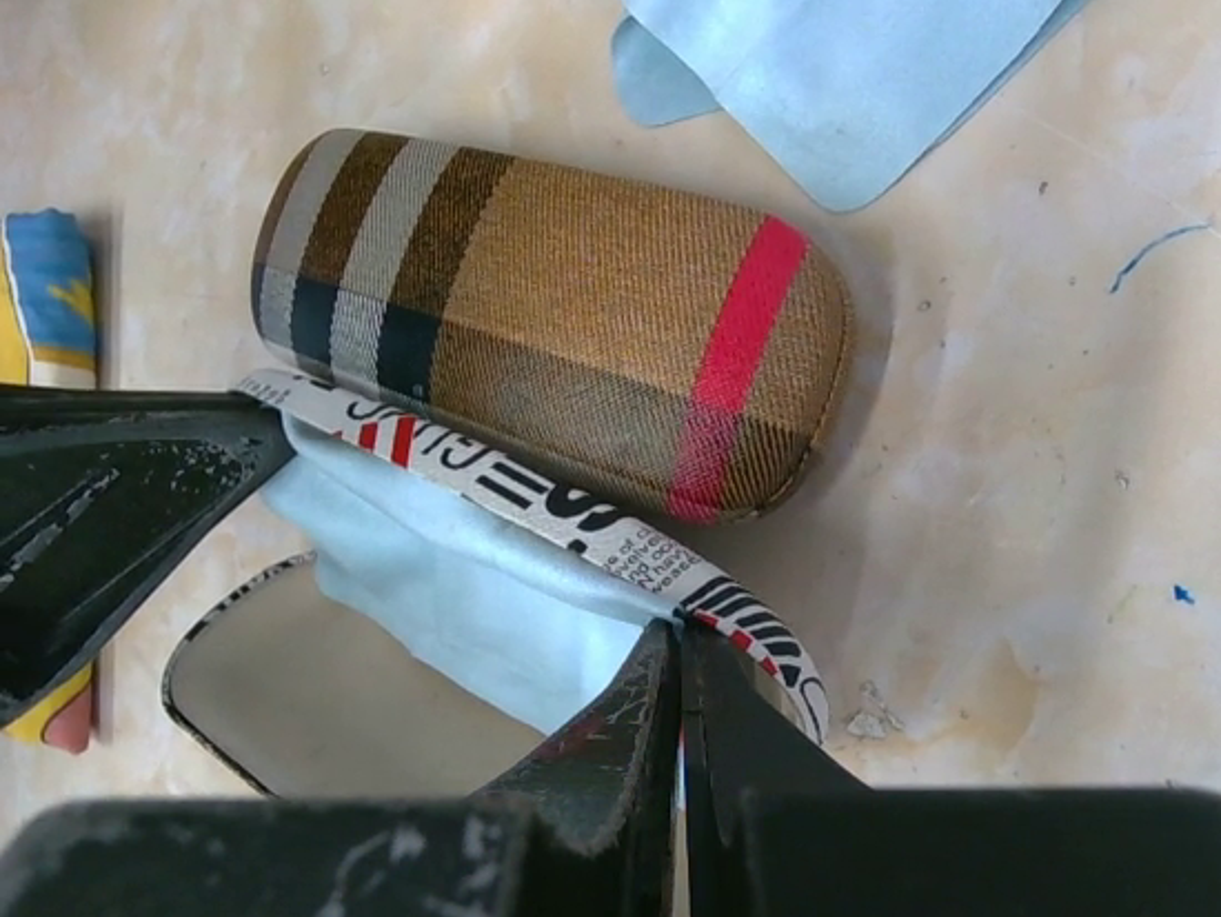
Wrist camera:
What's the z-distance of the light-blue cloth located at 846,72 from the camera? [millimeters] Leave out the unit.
168
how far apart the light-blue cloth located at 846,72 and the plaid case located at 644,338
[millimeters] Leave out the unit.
67
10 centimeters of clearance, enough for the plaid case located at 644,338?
yes
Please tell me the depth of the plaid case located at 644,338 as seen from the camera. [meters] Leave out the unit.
0.157
